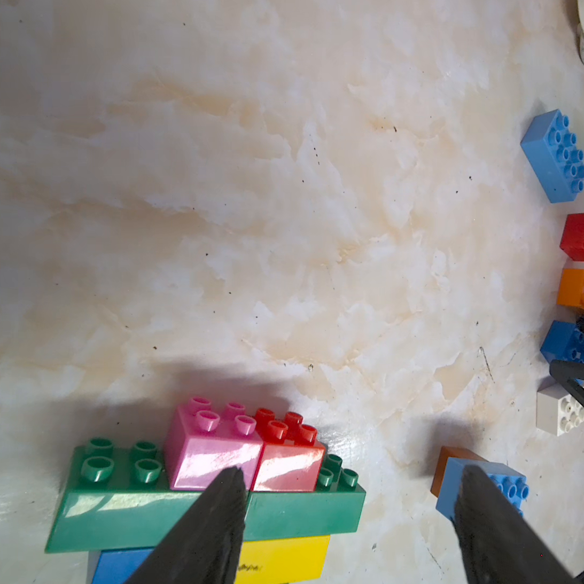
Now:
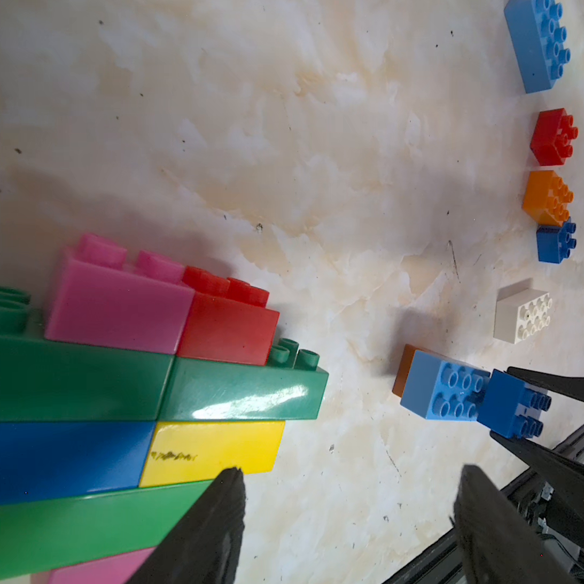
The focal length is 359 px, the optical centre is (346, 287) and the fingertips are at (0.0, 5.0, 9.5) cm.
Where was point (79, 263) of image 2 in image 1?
[191, 435]
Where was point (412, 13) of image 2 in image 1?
[433, 174]
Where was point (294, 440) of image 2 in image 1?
[340, 541]
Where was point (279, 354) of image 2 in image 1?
[325, 479]
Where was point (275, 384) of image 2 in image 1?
[322, 505]
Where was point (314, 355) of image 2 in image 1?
[354, 475]
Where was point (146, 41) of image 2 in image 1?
[234, 257]
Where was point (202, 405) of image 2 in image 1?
[267, 527]
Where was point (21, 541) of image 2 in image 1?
out of view
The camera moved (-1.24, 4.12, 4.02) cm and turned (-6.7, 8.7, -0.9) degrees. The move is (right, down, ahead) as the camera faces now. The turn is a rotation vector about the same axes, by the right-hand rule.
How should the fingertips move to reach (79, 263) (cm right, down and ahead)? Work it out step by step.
In image 1: (191, 435)
Lens distortion: small, but non-square pixels can throw off triangulation
Depth by eye ≈ 8.8 cm
Right of the camera = (x - centre x) × depth / focal length = (79 - 346) × 8.8 / 359 = -6.5 cm
Down from the camera = (y - centre y) × depth / focal length = (263 - 287) × 8.8 / 359 = -0.6 cm
Offset = (right, down, depth) - fingertips = (-6.5, -0.6, 8.8) - (0.0, 5.0, 9.5) = (-6.5, -5.6, -0.7) cm
Is that point where the fingertips would close? no
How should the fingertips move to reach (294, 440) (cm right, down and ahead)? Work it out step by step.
In image 1: (340, 541)
Lens distortion: small, but non-square pixels can throw off triangulation
Depth by eye ≈ 18.5 cm
Right of the camera ≈ -2.7 cm
Down from the camera ≈ 7.4 cm
Offset = (right, down, depth) - fingertips = (-2.7, 7.4, 18.5) - (0.0, 5.0, 9.5) = (-2.7, 2.4, 9.0) cm
Is that point where the fingertips would close? no
